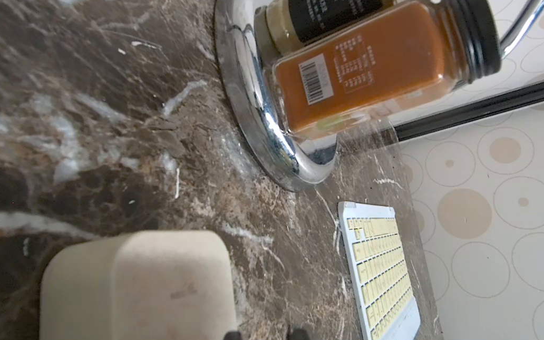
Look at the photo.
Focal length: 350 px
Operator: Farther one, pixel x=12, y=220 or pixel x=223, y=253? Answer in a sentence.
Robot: Pixel x=223, y=253 is more distant.
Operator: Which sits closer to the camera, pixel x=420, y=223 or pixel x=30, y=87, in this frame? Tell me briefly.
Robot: Closer: pixel x=30, y=87
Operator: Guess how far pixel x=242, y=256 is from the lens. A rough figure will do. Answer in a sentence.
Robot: It's roughly 177 millimeters from the lens.
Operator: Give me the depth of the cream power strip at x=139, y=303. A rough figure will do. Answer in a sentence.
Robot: It's roughly 84 millimeters from the lens.
